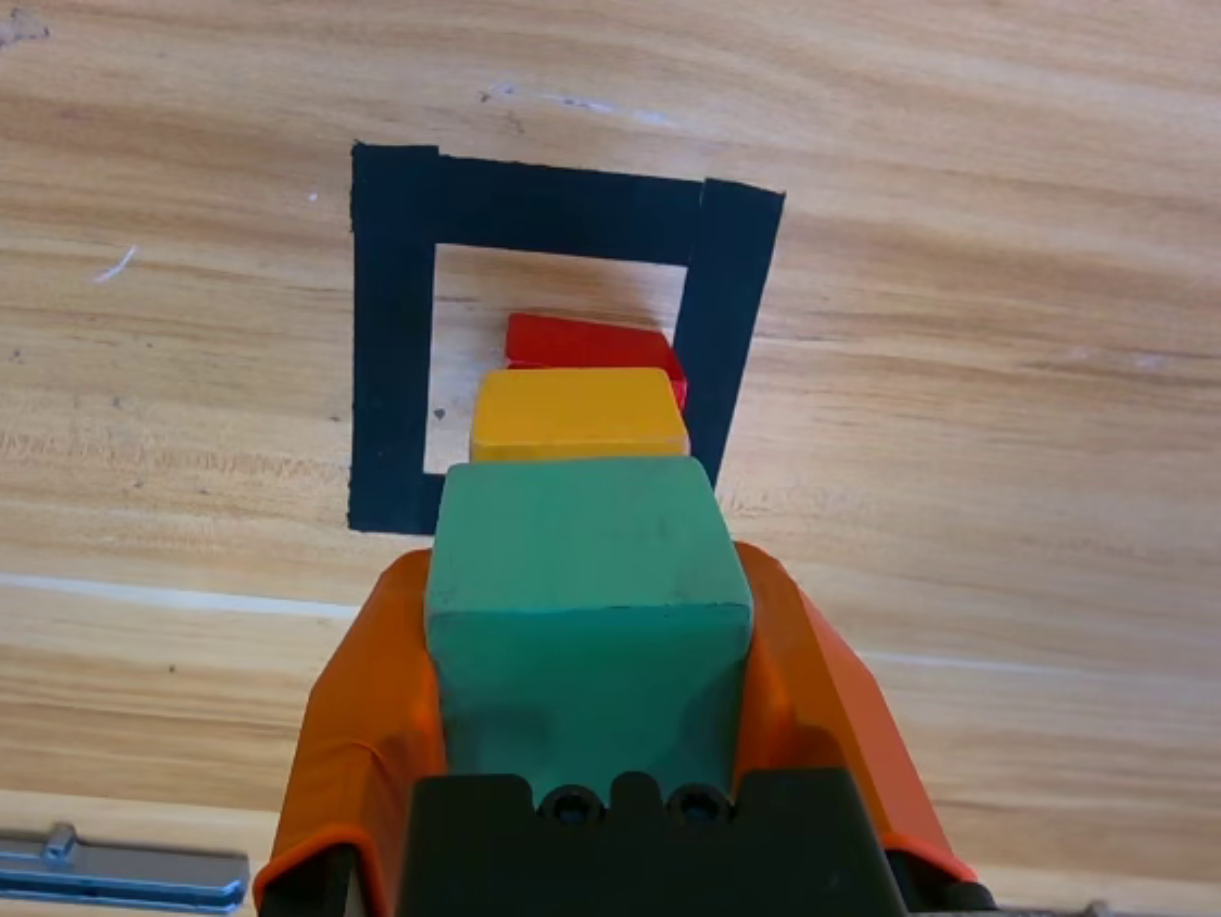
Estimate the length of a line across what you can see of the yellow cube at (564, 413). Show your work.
Physical span: about 3.6 cm
Endpoints: (475, 416), (677, 410)
Span in the image = sqrt((677 - 475)^2 + (416 - 410)^2) = 202 px
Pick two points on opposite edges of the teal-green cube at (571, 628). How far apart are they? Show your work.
Physical span: about 4.1 cm
Endpoints: (426, 633), (750, 624)
Span in the image = sqrt((750 - 426)^2 + (633 - 624)^2) = 324 px
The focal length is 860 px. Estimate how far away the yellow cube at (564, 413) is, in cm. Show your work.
Depth = focal length * physical span / span in the image = 860 * 3.6 / 202 = 15.3 cm
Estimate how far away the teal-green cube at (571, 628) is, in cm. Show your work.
Depth = focal length * physical span / span in the image = 860 * 4.1 / 324 = 10.9 cm
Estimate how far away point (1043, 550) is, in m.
0.250
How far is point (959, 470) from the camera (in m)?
0.238
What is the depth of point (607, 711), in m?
0.117
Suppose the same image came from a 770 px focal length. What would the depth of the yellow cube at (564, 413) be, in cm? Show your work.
Depth = focal length * physical span / span in the image = 770 * 3.6 / 202 = 13.7 cm
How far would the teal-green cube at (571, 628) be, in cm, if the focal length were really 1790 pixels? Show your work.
Depth = focal length * physical span / span in the image = 1790 * 4.1 / 324 = 22.7 cm
